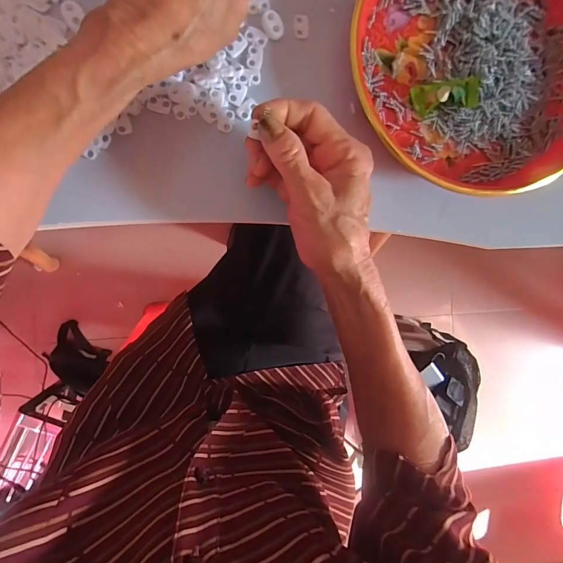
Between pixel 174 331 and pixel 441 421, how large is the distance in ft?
0.966

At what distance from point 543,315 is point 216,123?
5.099 ft

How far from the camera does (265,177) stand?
9.39 inches

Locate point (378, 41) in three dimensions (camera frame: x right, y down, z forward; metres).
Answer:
(0.080, -0.199, 0.281)

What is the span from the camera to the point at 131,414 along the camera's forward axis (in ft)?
1.167

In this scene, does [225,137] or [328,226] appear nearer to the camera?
[328,226]

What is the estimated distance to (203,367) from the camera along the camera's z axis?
15.09 inches

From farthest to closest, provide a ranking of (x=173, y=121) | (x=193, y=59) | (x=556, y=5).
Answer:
(x=556, y=5) → (x=173, y=121) → (x=193, y=59)

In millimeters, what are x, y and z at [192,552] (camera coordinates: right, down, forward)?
(-53, 161, 204)

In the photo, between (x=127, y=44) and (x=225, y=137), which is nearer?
(x=127, y=44)

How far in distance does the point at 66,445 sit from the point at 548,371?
1.722 m

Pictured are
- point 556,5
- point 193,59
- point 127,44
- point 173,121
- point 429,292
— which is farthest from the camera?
point 429,292

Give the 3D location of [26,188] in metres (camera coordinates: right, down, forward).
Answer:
(-0.148, -0.054, 0.192)

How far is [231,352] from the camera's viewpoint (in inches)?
15.85

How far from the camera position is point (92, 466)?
0.791 feet

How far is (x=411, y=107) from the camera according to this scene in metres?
0.285

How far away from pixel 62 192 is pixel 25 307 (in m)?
0.819

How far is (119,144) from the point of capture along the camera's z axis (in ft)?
0.838

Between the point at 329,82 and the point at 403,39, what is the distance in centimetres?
7.2

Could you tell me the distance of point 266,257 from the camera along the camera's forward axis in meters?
0.415

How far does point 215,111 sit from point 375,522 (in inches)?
13.72

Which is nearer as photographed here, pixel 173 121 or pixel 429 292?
pixel 173 121

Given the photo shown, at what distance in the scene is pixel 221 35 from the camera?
0.727ft
